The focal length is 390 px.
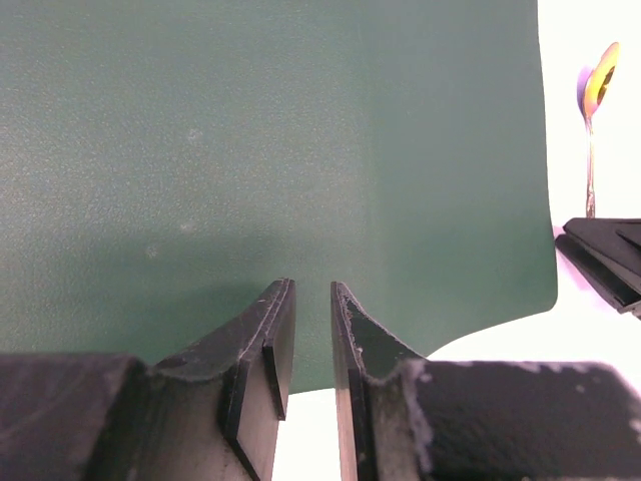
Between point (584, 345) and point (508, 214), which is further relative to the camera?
point (584, 345)

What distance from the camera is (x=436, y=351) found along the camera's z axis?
0.274 meters

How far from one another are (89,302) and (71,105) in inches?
3.39

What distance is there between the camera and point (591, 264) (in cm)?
33.6

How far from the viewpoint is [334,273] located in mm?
229

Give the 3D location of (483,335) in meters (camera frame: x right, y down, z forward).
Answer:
(0.123, 0.071, 0.304)

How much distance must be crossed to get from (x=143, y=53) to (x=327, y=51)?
0.099 metres

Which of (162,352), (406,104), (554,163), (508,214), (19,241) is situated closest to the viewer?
(19,241)

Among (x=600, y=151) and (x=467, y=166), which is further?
(x=600, y=151)

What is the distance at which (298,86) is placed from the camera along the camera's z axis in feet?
0.713

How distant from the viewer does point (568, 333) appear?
1.217 ft

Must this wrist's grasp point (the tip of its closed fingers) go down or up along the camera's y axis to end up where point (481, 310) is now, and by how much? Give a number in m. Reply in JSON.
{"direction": "down", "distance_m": 0.034}

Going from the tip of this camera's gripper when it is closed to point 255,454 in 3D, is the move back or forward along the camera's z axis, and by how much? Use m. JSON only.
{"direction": "back", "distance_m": 0.073}

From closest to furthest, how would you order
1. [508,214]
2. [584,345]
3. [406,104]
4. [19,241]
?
1. [19,241]
2. [406,104]
3. [508,214]
4. [584,345]

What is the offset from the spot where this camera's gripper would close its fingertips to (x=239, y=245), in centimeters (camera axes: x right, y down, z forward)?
(-4.0, -1.6, 5.3)

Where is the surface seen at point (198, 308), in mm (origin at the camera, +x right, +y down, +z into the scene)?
(-63, 32, 193)

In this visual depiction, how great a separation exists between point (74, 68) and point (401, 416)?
20.0cm

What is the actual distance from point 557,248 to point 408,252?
178 millimetres

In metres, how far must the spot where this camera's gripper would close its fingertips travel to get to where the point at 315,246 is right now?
0.076

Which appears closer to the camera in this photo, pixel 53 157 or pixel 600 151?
pixel 53 157

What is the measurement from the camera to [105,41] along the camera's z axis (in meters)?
0.173

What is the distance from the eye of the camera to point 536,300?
332mm

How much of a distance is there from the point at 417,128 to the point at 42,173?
21.1cm

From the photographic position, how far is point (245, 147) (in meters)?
0.203

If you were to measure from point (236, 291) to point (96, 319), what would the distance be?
6.4cm

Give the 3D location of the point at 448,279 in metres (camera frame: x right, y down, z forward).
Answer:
(0.087, 0.025, 0.277)

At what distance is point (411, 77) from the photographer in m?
0.258
